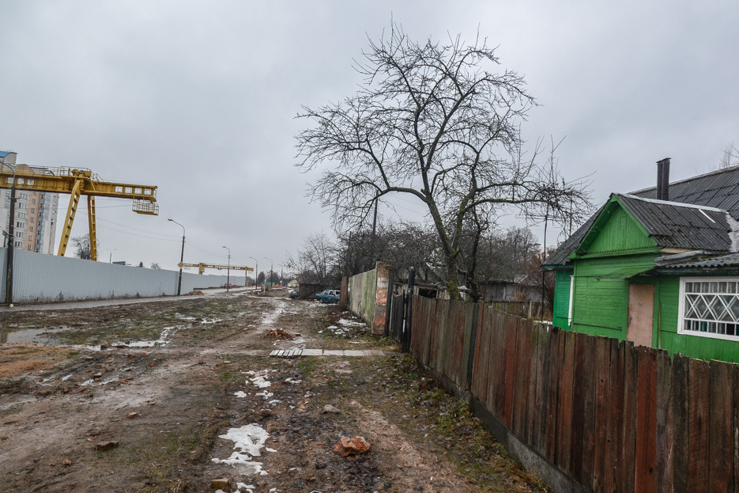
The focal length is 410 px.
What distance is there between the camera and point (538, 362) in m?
3.97

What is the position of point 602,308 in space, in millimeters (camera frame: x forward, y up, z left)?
(10374, -1596, -5936)

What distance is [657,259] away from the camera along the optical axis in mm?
8414

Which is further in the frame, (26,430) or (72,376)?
(72,376)

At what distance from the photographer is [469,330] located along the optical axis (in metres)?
5.93

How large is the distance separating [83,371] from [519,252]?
44.9 m

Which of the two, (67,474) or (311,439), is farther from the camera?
(311,439)

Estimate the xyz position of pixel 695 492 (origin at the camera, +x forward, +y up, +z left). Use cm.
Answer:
(220, -137, -181)

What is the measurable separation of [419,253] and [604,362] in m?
21.8

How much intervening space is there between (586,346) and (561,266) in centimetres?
1135

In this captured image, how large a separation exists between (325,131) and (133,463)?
10308 millimetres

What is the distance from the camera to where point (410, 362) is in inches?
348

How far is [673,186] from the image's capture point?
13437mm

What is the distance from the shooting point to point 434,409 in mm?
5989

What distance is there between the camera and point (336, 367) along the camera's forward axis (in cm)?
841

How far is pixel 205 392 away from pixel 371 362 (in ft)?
12.5

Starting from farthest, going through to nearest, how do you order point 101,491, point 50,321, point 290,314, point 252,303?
point 252,303 → point 290,314 → point 50,321 → point 101,491

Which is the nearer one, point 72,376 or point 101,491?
point 101,491

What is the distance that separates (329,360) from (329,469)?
5.27 meters

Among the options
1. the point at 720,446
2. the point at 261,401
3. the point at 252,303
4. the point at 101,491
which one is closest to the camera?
the point at 720,446

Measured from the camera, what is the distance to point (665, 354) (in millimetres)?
2550

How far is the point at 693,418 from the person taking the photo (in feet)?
7.48

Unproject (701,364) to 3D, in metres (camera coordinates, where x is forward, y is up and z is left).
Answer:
(2.26, -0.66, -1.86)
